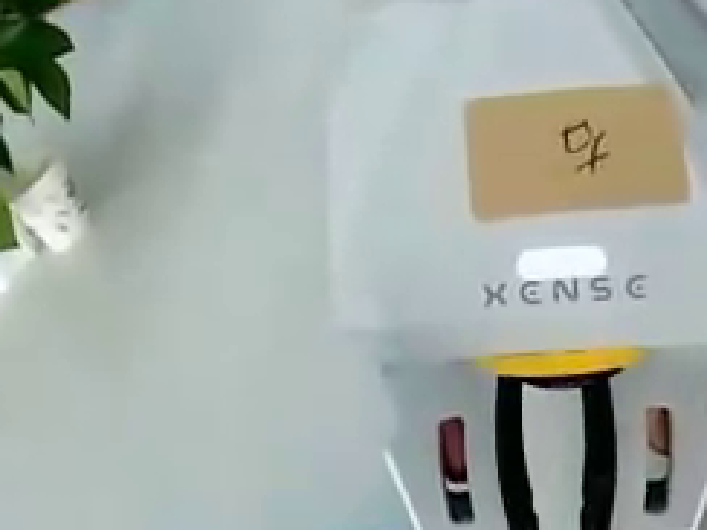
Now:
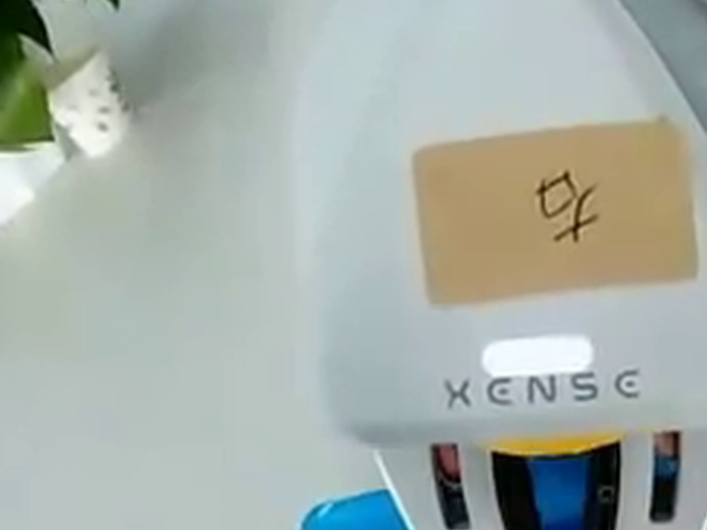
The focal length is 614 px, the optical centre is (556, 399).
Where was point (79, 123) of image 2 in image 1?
[42, 225]
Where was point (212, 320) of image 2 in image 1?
[147, 413]
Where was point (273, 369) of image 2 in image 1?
[190, 457]
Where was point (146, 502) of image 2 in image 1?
out of view
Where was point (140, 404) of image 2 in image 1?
[94, 481]
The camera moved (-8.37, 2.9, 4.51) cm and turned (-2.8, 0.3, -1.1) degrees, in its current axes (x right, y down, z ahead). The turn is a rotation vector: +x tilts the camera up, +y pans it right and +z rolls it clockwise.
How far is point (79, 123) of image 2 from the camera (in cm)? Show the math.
Match in image 1: (42, 225)
Lens distortion: too large to triangulate
Depth by eye ≈ 32.6 cm
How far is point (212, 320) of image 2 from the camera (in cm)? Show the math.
Match in image 1: (147, 413)
Lens distortion: too large to triangulate
Depth by eye ≈ 28.1 cm
